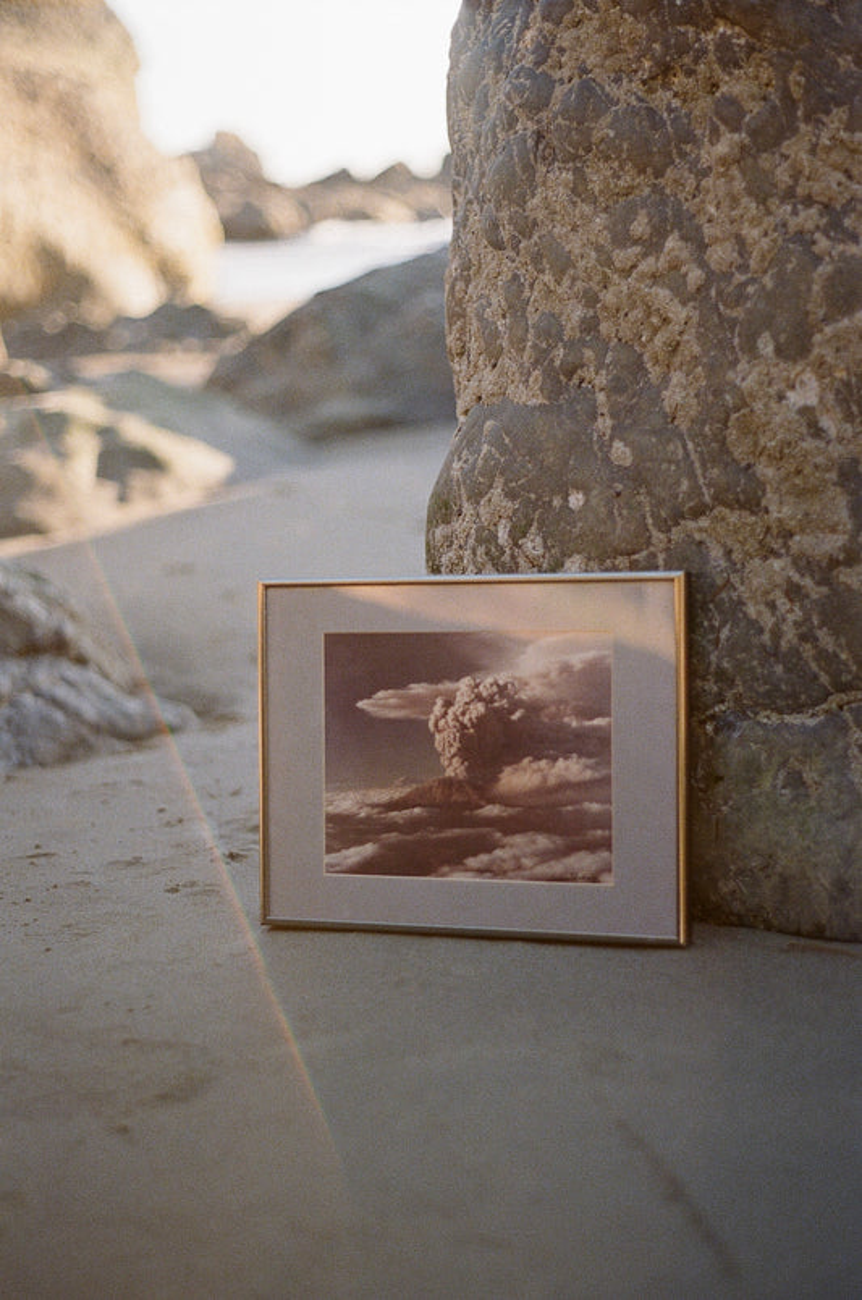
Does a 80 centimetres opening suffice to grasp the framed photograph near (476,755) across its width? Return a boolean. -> True
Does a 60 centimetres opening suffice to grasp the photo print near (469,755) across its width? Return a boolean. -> True
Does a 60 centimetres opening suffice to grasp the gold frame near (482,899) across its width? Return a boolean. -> True
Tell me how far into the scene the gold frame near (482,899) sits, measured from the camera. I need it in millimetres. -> It's 1569 millimetres away.
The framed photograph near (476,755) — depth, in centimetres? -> 158 centimetres or so.
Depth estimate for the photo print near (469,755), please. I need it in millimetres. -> About 1577 millimetres.
